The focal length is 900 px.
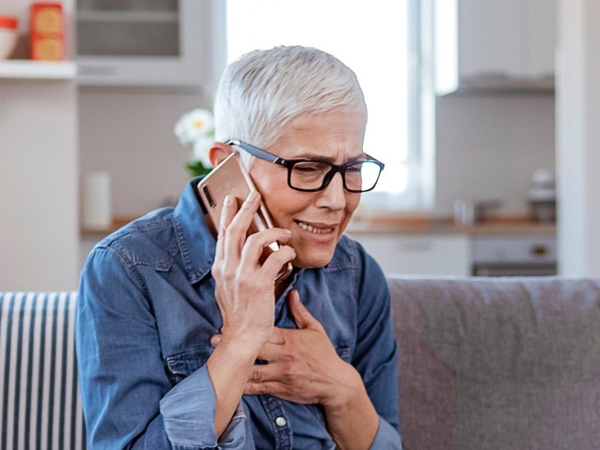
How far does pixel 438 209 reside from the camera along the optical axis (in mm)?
5267

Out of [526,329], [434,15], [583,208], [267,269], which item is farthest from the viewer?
[434,15]

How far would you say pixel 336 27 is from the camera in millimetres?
5203

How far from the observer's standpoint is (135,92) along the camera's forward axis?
5081mm

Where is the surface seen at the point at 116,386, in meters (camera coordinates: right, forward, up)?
(-0.23, 1.14, -0.20)

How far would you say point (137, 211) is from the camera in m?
5.13

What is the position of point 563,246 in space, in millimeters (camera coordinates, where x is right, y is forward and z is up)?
(1241, 4240, -99)

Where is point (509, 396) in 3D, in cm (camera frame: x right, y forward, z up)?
(39, 168, -32)

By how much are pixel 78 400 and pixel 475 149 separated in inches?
158

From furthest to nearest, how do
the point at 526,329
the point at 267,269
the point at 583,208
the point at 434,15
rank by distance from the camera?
the point at 434,15
the point at 583,208
the point at 526,329
the point at 267,269

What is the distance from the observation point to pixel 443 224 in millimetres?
5056

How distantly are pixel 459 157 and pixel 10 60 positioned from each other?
114 inches

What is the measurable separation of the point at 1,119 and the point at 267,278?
232 centimetres

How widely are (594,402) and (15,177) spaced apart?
88.4 inches

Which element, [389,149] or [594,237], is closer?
[594,237]

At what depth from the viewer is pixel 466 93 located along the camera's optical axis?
516 centimetres

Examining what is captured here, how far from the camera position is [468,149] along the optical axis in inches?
207

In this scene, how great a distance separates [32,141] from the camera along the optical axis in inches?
126

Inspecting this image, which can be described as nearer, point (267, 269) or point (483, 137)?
point (267, 269)

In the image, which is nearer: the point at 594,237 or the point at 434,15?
the point at 594,237

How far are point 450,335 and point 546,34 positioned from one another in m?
3.48

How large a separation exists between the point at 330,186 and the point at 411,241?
348cm

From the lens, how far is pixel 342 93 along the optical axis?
46.6 inches
